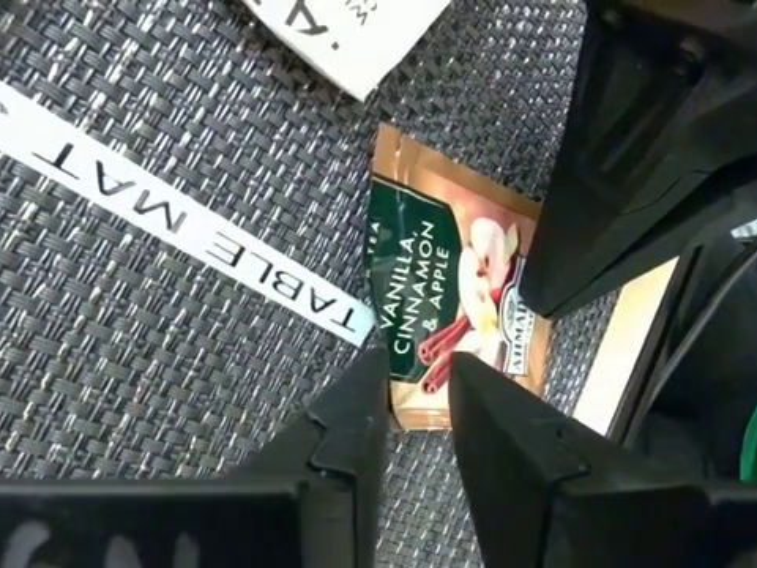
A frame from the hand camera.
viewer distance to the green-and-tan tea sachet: 5.4 in.
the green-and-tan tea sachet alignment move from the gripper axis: 0.3 in right, then 0.5 in up.
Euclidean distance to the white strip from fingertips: 2.6 in.
